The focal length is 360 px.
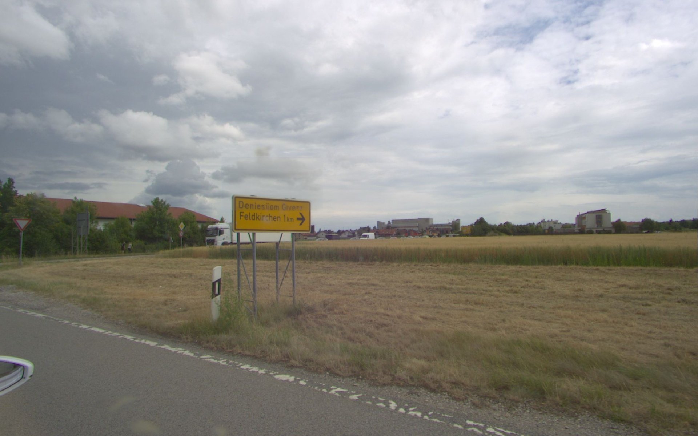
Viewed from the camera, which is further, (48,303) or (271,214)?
(48,303)

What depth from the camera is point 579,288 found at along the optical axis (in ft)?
33.0

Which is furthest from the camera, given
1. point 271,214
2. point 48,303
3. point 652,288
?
point 652,288

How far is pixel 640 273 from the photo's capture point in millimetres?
13767

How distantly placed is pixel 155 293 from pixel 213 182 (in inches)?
218

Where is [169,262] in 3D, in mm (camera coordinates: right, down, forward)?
(-11495, 2319, 22796)

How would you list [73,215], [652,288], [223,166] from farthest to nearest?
[73,215] > [652,288] > [223,166]

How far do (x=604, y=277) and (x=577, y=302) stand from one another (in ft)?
20.6

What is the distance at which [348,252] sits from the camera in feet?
75.8

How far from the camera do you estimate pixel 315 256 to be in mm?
23739

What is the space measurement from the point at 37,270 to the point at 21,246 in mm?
30135

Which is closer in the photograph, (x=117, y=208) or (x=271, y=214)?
(x=271, y=214)

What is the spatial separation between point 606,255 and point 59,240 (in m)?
53.7

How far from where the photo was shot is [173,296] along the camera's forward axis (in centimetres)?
992

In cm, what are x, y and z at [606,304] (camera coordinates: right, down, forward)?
(586, 175, 814)

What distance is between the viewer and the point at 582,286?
10405mm

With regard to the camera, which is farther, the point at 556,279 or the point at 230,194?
the point at 556,279

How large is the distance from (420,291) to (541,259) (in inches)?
422

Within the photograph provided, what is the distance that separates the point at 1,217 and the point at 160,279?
1780 inches

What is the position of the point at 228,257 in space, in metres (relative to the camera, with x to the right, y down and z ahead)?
(-8.89, 2.30, 26.30)

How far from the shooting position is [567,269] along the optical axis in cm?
1531

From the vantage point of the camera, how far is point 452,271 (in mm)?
15762

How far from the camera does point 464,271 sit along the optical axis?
15239 millimetres
